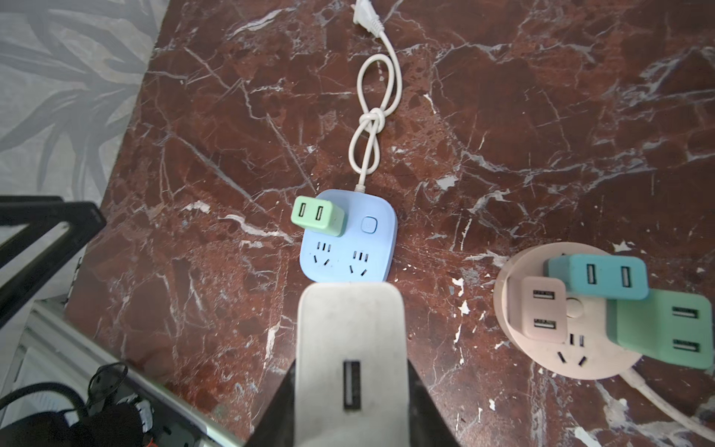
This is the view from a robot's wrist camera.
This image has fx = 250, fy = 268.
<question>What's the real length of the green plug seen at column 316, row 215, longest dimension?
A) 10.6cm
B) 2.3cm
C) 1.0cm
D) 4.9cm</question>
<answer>D</answer>
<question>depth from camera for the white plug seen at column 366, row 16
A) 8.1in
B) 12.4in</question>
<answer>B</answer>
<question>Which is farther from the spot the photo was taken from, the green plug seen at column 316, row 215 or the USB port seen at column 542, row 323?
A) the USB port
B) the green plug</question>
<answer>B</answer>
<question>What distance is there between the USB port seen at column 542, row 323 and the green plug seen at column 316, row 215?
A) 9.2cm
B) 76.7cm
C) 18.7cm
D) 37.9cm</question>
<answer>C</answer>
